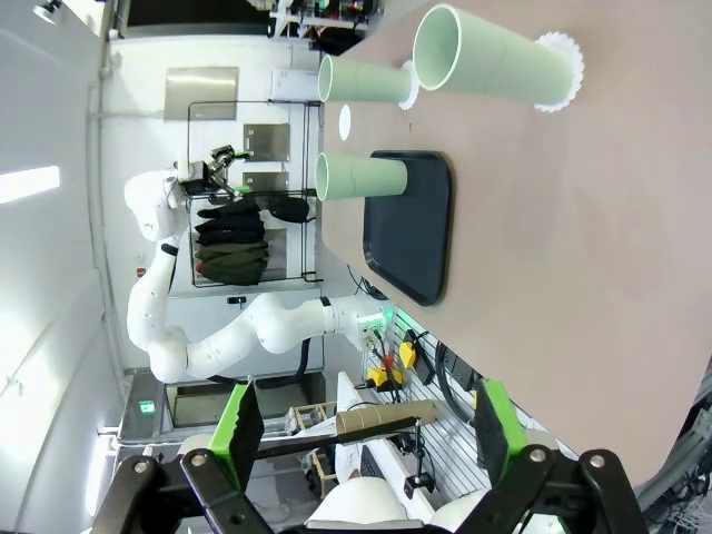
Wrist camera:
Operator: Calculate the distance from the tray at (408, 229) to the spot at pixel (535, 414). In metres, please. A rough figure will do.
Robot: 0.41
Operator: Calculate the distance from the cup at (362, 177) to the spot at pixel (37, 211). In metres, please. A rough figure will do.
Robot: 2.80
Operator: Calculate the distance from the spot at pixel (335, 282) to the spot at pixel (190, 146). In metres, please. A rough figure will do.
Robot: 2.11
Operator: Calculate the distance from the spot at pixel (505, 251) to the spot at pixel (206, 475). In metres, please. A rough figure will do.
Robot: 0.48
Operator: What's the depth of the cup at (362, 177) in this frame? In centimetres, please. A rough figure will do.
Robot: 69
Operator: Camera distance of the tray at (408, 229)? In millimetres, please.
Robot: 745
